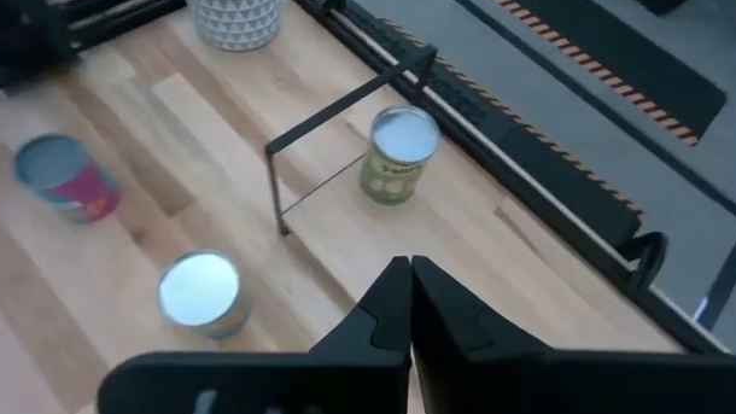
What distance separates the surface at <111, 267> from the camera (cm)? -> 43.5 cm
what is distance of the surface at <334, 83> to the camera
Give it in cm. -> 59.1 cm
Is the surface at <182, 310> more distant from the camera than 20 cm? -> yes
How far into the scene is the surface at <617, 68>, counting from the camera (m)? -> 1.966 m
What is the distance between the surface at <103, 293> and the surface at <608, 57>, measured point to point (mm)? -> 2357 mm
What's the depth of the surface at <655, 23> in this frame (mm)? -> 2168 mm
